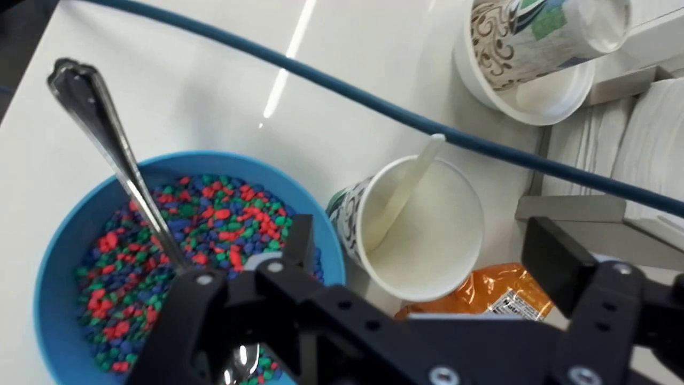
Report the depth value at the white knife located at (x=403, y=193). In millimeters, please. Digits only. 250
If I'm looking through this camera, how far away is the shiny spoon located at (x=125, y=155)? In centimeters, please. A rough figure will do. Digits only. 22
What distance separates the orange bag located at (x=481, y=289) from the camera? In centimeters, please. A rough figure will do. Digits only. 34
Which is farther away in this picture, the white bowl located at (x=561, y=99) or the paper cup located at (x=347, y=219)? white bowl
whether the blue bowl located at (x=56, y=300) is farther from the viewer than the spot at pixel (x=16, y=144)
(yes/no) No.
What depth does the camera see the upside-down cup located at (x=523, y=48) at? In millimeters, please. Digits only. 327
